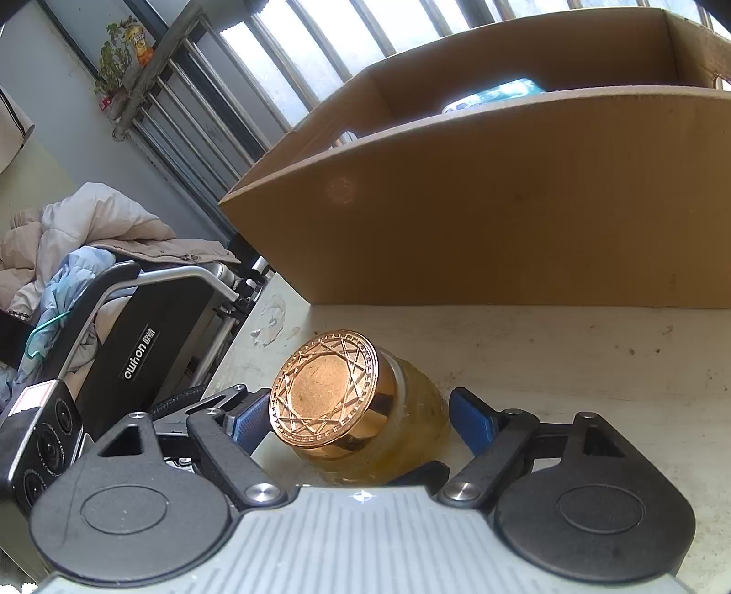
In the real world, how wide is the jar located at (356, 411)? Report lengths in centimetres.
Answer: 6.9 cm
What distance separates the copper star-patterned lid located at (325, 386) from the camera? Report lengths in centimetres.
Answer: 12.4 cm
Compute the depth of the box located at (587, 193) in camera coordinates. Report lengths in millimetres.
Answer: 107 mm
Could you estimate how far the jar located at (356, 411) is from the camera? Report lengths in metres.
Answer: 0.111 m
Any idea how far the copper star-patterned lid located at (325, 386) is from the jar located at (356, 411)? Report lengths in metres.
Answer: 0.018 m
